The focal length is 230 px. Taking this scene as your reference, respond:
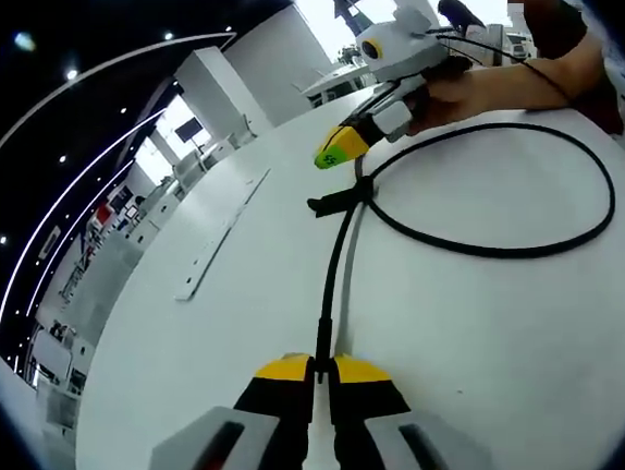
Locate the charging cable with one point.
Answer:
[495,248]

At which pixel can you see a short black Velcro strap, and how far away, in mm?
[340,200], 217 mm

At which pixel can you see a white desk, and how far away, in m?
[223, 337], 0.178 m

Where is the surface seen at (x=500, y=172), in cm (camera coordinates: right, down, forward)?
(15.7, -5.5, 14.0)

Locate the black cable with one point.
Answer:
[327,293]

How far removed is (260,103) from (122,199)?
12.299 feet

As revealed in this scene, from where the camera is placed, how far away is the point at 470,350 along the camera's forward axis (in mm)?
82

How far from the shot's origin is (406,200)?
0.588 feet

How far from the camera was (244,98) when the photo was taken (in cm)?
357.3

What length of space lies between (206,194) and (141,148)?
7.530 m

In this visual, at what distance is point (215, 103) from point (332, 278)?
440.5 centimetres

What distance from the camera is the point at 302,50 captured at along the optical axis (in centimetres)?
350.2

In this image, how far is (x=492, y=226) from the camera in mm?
118

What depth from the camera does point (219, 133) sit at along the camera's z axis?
3.896m

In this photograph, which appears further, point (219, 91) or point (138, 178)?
point (138, 178)

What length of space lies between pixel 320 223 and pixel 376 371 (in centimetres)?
15.7

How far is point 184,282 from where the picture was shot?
0.294 meters

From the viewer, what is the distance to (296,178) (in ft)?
1.081

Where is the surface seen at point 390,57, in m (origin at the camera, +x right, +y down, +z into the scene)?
(0.072, -0.169, 0.160)

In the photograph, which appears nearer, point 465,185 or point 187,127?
point 465,185

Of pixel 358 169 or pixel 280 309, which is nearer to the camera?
pixel 280 309
